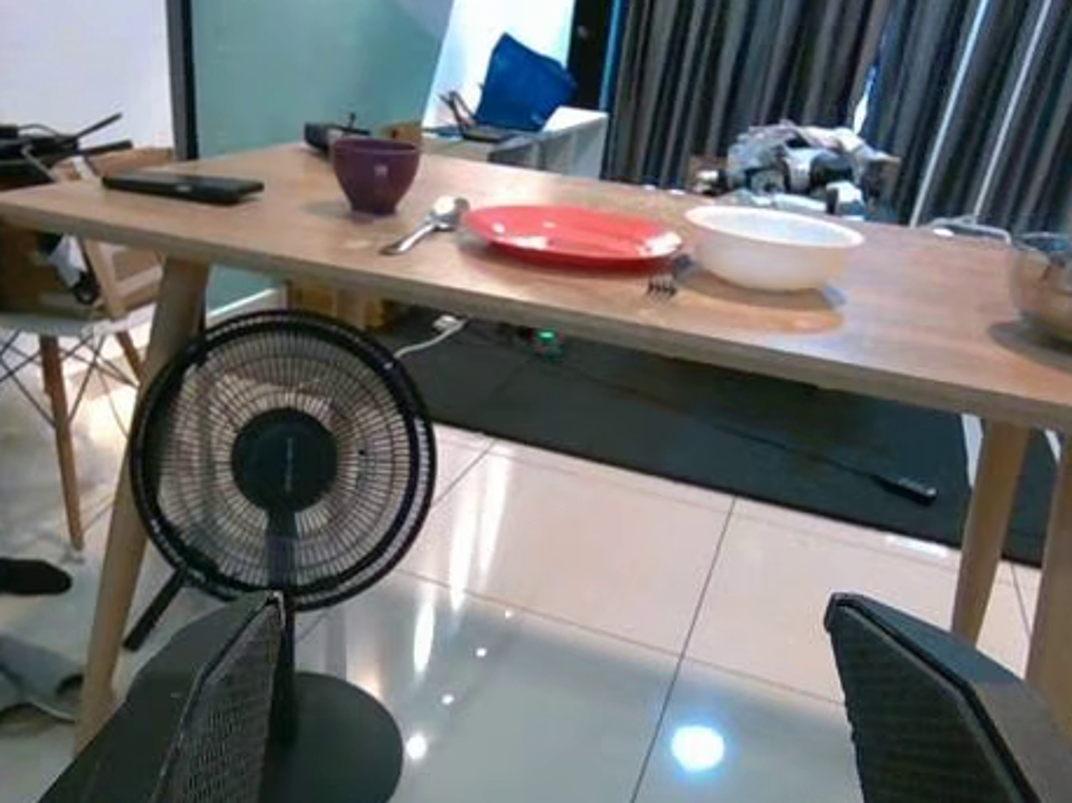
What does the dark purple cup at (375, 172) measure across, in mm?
Just about 81 millimetres.
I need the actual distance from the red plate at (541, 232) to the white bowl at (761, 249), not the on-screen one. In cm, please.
Roughly 20 centimetres.
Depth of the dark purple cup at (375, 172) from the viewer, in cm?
Depth: 93 centimetres.
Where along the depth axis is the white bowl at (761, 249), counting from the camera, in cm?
Roughly 81 centimetres from the viewpoint.
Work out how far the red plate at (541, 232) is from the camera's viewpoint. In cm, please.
About 87 centimetres from the camera.
